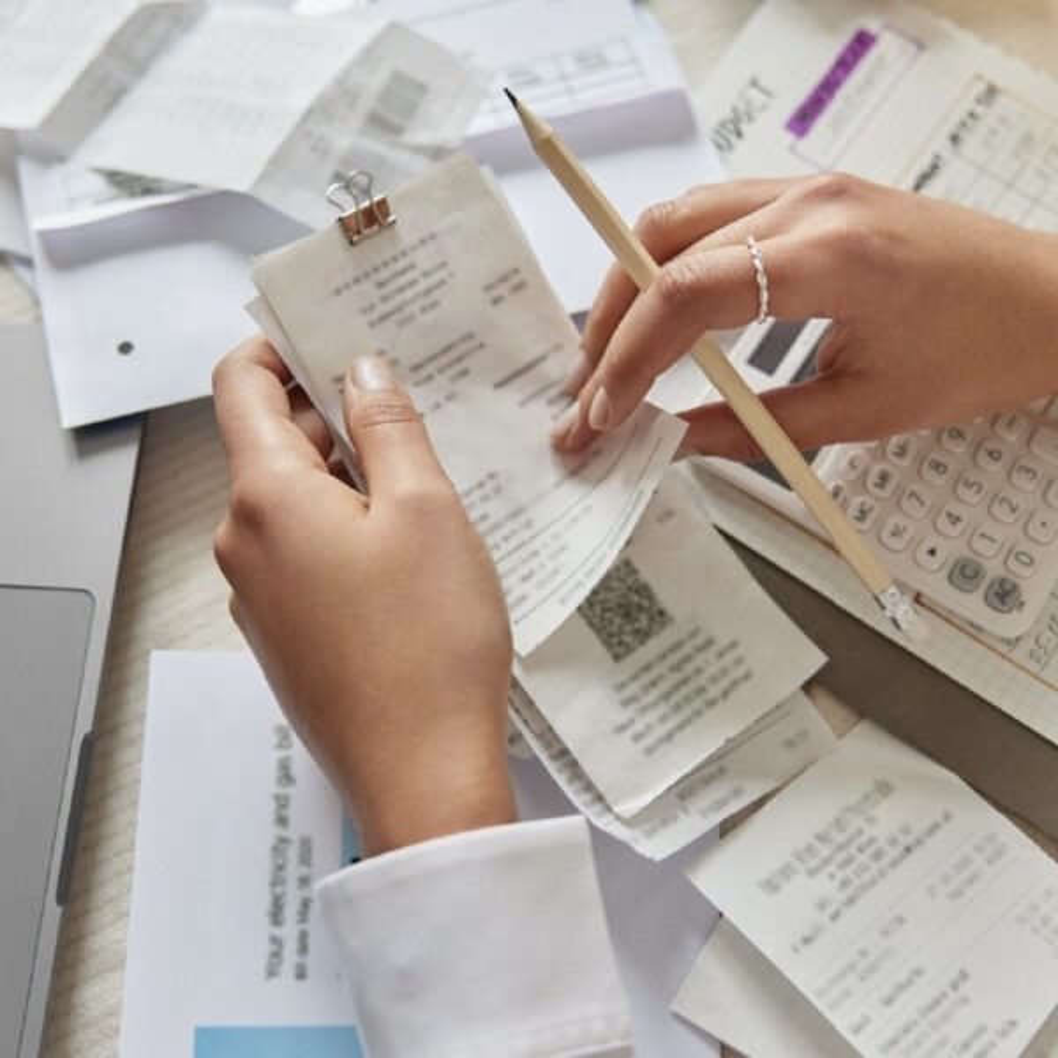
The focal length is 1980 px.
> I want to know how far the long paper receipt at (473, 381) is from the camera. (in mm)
The camera is 579 millimeters from the long paper receipt at (473, 381).
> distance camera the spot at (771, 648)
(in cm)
59.5 centimeters or so.
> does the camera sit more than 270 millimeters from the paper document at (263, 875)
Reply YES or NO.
YES
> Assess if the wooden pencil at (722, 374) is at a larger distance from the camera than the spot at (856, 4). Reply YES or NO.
NO
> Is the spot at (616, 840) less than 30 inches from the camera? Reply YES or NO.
YES
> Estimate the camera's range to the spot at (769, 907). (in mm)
Looks like 575 millimeters.
